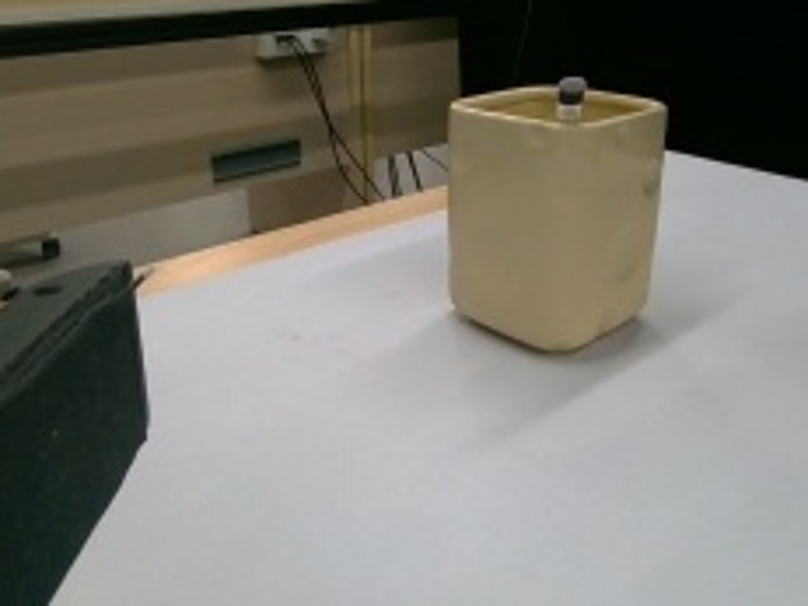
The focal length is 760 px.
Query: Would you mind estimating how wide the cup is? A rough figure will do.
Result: 10cm.
